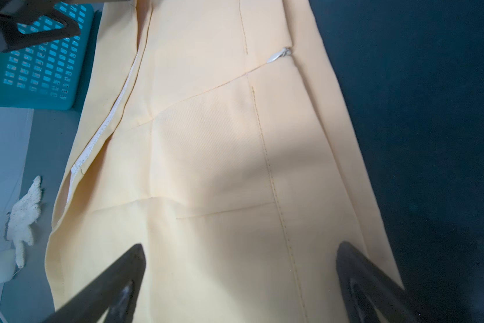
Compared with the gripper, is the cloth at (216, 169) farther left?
Yes.
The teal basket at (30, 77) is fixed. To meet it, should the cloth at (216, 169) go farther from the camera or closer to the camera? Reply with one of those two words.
Farther.
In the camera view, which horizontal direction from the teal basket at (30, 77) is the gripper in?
Right.
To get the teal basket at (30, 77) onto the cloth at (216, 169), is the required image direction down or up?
Down.
